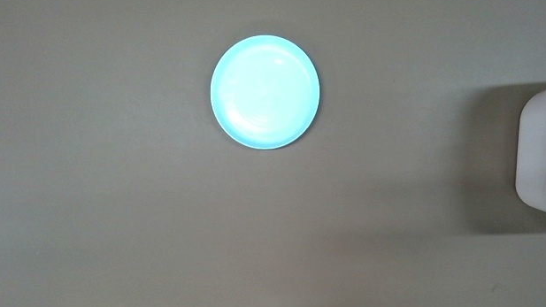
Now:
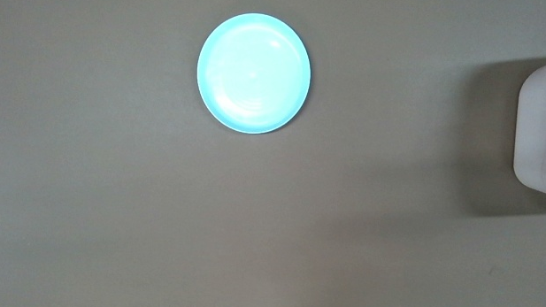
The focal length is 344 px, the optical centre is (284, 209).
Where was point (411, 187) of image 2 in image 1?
[415, 204]
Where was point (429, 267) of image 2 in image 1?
[433, 284]
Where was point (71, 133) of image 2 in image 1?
[85, 144]
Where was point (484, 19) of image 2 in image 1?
[486, 46]
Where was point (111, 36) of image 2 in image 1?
[129, 54]
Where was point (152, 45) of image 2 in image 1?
[168, 63]
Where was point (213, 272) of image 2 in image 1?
[219, 284]
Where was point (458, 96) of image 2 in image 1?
[462, 118]
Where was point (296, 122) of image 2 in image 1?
[304, 139]
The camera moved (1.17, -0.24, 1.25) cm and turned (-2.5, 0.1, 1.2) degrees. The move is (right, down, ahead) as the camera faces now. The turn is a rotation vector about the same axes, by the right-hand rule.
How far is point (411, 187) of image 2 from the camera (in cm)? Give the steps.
In image 1: (415, 204)
Lens distortion: small
Corrected for the turn = (415, 204) rotated by (2.5, -0.1, -1.2) degrees = (414, 186)
Shift in x = 414 - 411 = 3 px, too small to triangulate
Depth by eye ≈ 60.1 cm
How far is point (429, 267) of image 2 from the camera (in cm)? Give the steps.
In image 1: (433, 284)
Lens distortion: small
Corrected for the turn = (433, 284) rotated by (2.5, -0.1, -1.2) degrees = (432, 265)
Shift in x = 432 - 429 = 3 px, too small to triangulate
Depth by eye ≈ 63.3 cm
